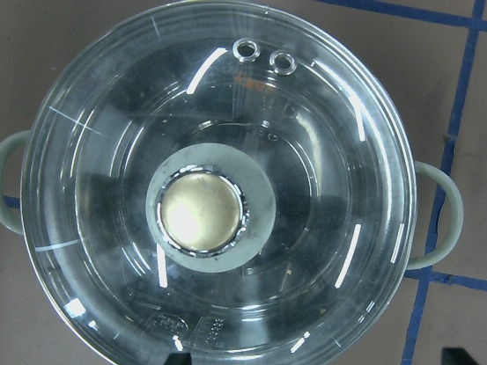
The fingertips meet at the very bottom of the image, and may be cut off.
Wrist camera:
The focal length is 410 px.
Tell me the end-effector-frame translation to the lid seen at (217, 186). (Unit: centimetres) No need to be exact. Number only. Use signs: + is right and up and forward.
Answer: [-4, 7, 4]
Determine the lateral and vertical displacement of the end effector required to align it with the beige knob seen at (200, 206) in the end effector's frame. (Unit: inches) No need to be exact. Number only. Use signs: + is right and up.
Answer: [-2, 2]
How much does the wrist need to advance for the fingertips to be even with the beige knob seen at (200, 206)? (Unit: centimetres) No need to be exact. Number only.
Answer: 4
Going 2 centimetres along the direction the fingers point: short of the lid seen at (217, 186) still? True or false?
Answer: true
